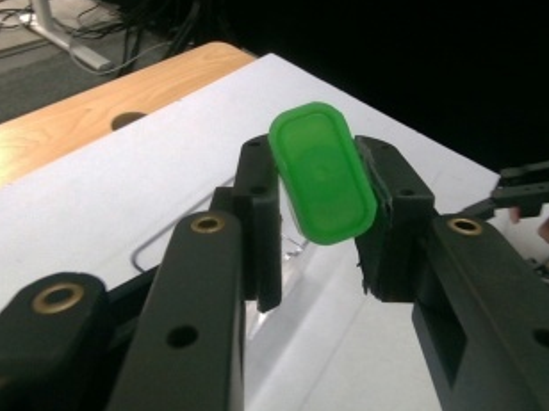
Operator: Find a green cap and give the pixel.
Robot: <321, 175>
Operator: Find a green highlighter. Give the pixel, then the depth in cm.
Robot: I can't answer that: there isn't a green highlighter in the photo.
